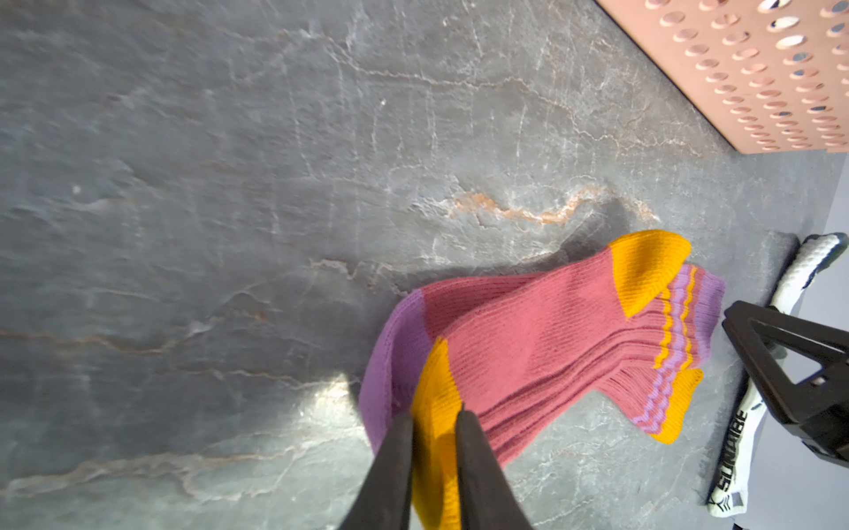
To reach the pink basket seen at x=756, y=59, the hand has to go right.
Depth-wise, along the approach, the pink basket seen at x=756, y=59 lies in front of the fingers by 120 millimetres.
